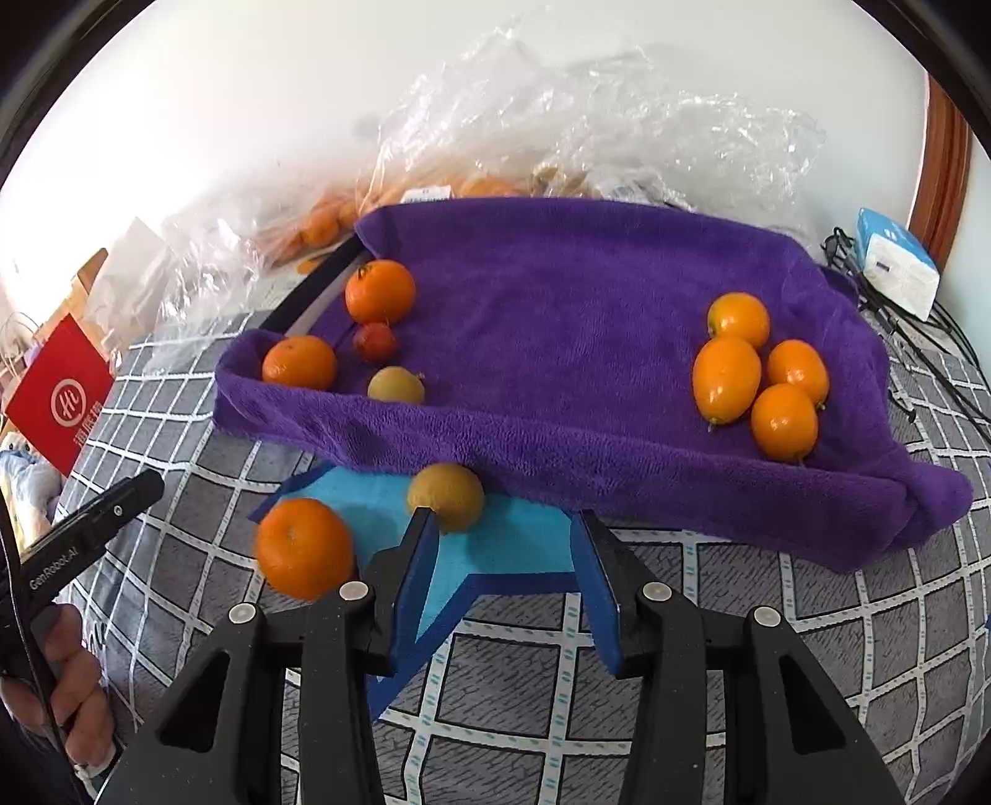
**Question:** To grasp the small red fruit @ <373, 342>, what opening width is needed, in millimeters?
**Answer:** Roughly 21 mm.

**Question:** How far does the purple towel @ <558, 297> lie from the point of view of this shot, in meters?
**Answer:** Roughly 0.212 m.

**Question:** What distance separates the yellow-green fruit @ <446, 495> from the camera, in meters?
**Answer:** Roughly 0.127 m.

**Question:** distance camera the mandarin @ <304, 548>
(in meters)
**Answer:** Roughly 0.116 m.

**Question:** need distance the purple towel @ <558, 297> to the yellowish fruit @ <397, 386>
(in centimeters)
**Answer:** Roughly 11.0 cm.

